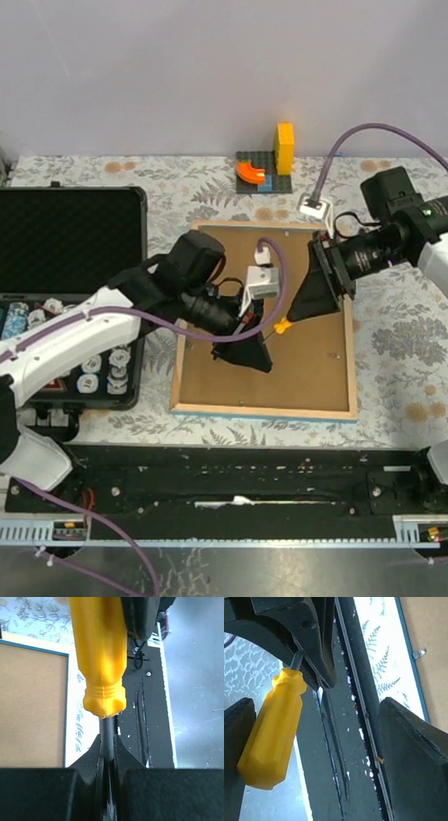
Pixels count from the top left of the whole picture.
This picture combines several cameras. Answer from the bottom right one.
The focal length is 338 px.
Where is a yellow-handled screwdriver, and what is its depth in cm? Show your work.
Pixel: (271, 726)
Edge pixels: (260, 712), (296, 727)
Size in pixels = √((296 - 260)² + (727 - 712)²) = 39 px
True size ≈ 1.5 cm
Depth = focal length × true size / size in pixels = 338 × 1.5 / 39 = 13.0 cm
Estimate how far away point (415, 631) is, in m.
0.386
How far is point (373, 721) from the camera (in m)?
0.432
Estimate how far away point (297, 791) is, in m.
0.503
